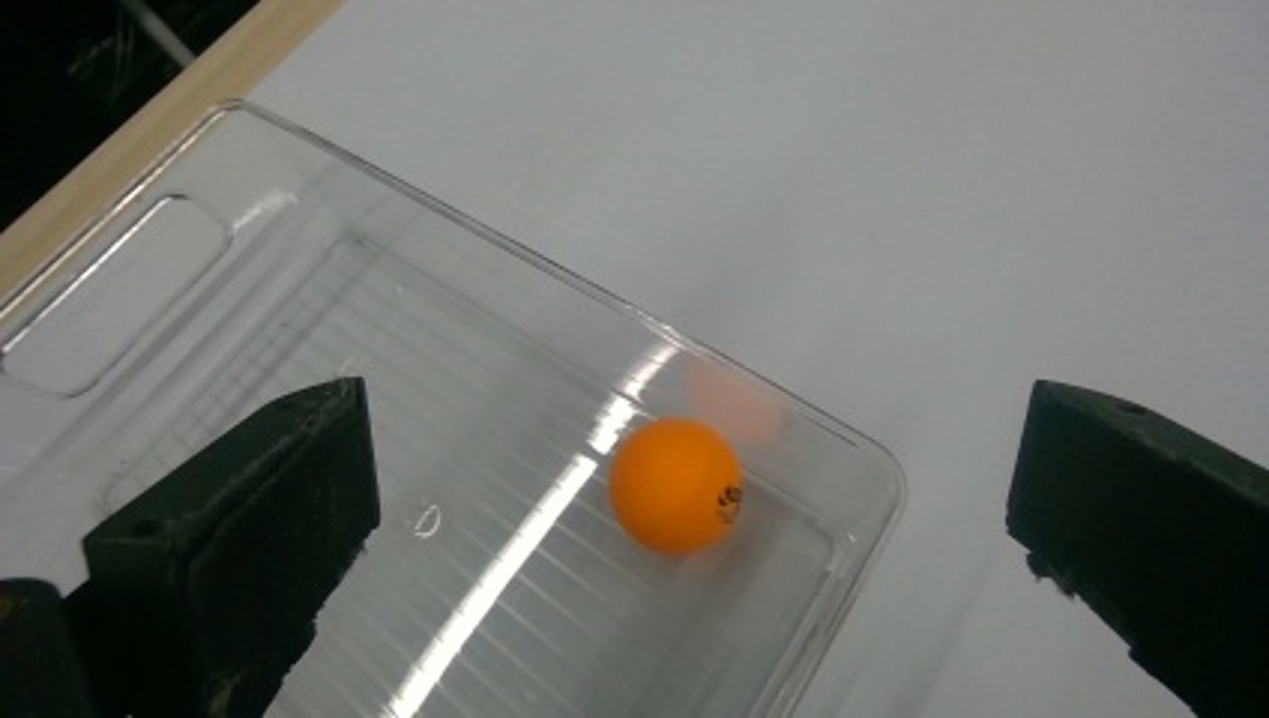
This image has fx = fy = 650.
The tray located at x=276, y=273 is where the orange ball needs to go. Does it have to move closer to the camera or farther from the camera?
farther
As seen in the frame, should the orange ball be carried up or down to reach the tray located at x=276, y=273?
up
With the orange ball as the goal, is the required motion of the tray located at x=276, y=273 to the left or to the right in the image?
right
